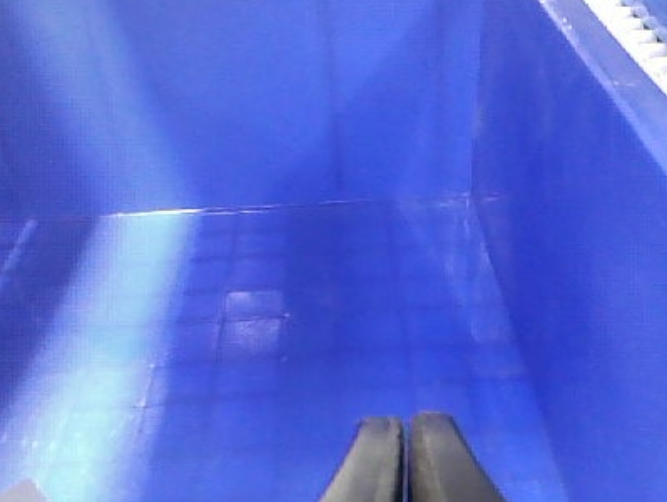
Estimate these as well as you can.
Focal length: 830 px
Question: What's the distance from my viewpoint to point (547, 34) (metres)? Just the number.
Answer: 0.354

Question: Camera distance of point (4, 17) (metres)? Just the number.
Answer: 0.497

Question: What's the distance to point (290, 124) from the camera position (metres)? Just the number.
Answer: 0.533

